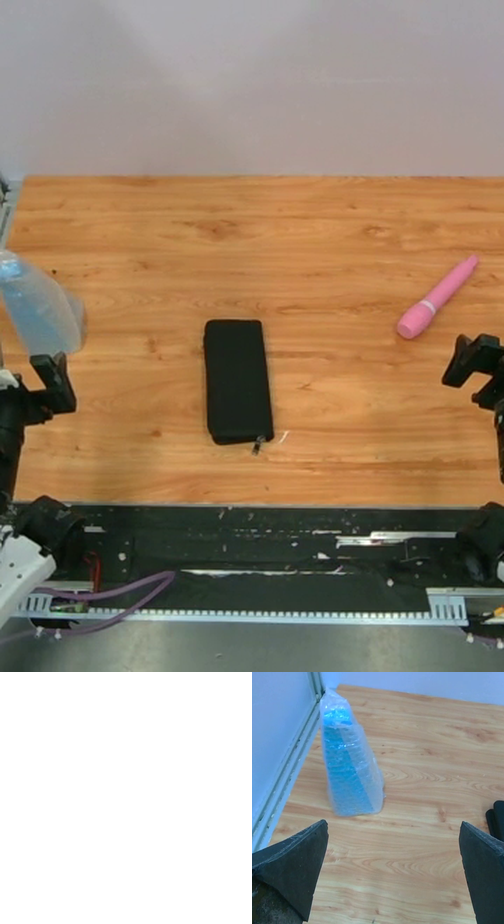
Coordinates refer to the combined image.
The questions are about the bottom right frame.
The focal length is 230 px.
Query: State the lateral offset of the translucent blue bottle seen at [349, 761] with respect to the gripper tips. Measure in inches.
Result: Roughly 2.7 inches to the left.
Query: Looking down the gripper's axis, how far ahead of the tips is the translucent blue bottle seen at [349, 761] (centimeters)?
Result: About 18.5 centimeters.
